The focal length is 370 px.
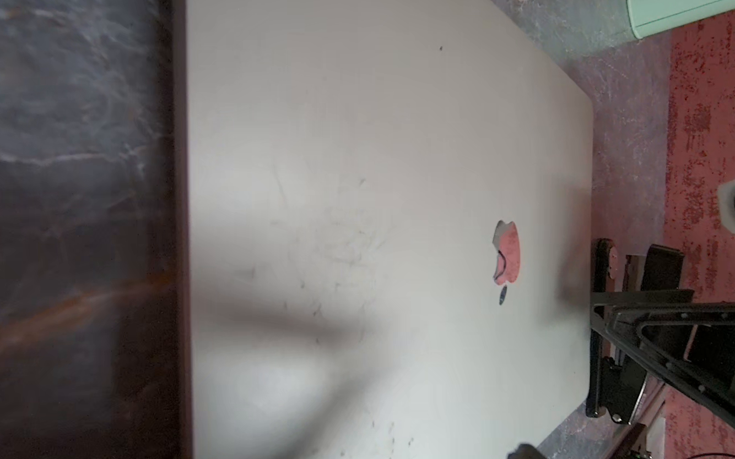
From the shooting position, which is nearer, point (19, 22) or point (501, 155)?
point (19, 22)

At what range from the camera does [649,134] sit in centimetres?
51.3

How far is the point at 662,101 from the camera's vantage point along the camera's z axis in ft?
1.869

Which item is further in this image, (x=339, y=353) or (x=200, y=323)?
(x=339, y=353)

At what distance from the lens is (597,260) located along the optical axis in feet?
1.135

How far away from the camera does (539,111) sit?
9.03 inches

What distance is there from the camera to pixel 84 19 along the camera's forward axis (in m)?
0.081

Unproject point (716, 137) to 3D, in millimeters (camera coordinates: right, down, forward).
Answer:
(550, -134, 617)

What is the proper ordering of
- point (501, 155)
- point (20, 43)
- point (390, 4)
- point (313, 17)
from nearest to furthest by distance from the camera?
point (20, 43)
point (313, 17)
point (390, 4)
point (501, 155)

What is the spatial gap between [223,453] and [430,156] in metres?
0.111

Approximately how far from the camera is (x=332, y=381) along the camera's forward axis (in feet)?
0.363

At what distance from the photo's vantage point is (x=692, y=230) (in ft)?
2.061

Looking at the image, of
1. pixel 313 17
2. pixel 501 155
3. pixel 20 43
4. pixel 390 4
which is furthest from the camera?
pixel 501 155

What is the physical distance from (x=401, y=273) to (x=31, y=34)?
0.359 ft

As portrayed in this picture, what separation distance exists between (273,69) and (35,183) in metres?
0.057

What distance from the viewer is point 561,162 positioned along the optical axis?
25.6 cm

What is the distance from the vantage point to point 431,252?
0.141 metres

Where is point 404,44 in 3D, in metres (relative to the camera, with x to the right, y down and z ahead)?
(0.012, -0.058, 0.131)

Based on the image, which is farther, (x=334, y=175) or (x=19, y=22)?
(x=334, y=175)

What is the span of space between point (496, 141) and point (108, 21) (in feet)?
0.508

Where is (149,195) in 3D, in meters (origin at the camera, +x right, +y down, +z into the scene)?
(-0.053, -0.007, 0.088)

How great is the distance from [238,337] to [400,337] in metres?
0.060

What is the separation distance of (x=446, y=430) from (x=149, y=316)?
12.3 centimetres
